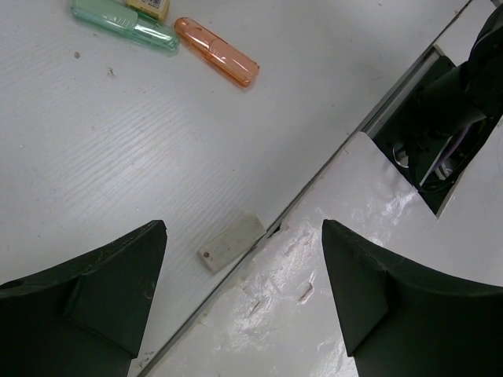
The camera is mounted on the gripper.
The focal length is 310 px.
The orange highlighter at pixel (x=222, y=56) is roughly two centimetres across.
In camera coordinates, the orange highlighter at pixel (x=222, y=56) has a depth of twenty-seven centimetres.
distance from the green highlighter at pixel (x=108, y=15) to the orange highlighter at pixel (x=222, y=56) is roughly ten centimetres
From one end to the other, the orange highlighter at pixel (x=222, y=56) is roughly eight centimetres.
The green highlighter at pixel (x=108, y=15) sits twenty-four centimetres from the camera.
